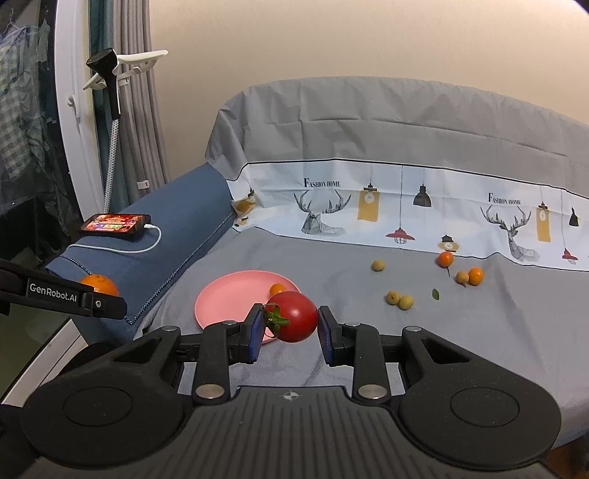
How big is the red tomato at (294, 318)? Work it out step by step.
Actual span ≈ 2.7 cm
Edges: (278, 293), (306, 337)
Span in pixels = √((306 − 278)² + (337 − 293)²) = 52 px
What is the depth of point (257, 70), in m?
0.887
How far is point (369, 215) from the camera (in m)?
0.802
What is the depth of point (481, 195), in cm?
71.3
